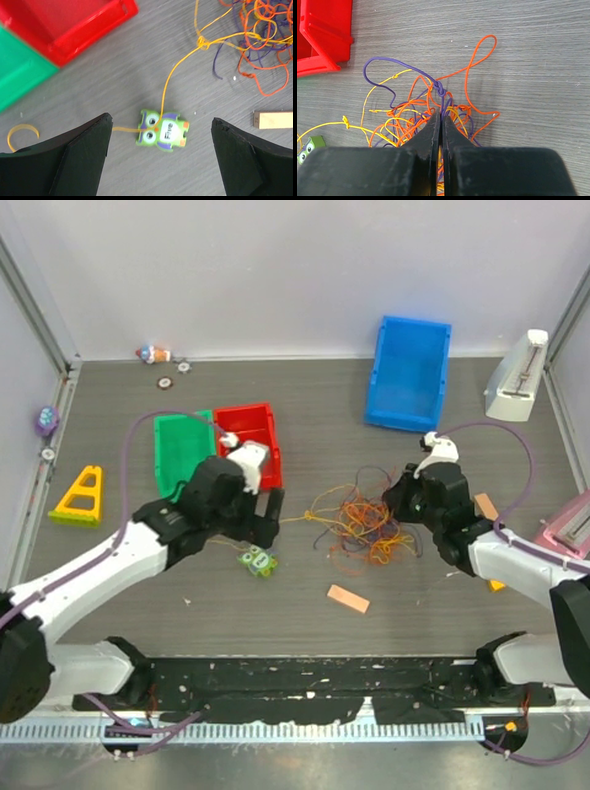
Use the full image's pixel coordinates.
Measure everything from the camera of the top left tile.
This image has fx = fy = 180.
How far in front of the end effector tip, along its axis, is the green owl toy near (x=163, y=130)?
3.9 centimetres

